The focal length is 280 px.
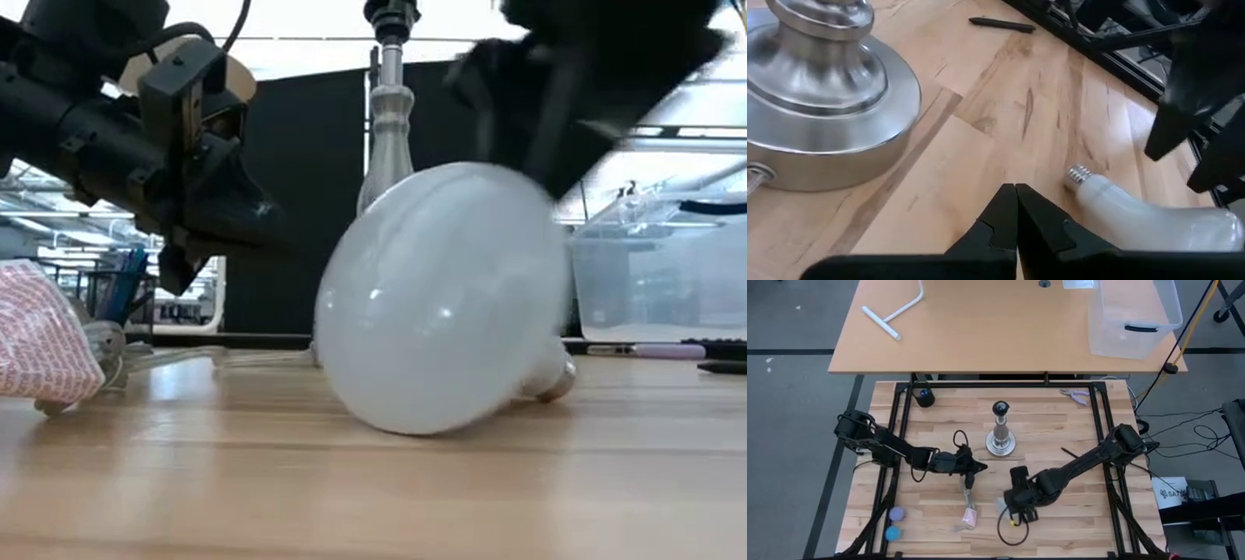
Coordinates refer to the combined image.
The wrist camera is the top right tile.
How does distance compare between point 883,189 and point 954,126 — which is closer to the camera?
point 883,189

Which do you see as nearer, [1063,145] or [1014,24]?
[1063,145]

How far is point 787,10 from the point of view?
133 mm

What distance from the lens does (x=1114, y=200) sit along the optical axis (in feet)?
0.73

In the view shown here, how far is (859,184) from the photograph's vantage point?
0.576 ft

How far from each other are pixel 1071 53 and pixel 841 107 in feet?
1.60

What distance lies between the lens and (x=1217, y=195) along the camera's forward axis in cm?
42.5

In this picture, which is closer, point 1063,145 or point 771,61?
point 771,61

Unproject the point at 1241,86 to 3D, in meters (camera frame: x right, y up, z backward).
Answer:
(0.135, 0.029, -0.158)

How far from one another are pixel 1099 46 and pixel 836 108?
0.54m

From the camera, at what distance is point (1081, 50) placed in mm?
582

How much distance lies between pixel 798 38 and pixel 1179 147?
552mm

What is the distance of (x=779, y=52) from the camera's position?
146 millimetres

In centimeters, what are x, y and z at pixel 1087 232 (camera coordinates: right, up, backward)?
(2.2, -2.3, -6.8)

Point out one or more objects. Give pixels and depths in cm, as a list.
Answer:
- lightbulb (1143, 220): 20.3 cm

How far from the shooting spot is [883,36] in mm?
307

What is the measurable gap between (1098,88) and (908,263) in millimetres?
526

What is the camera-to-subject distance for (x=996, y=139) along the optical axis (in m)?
0.28
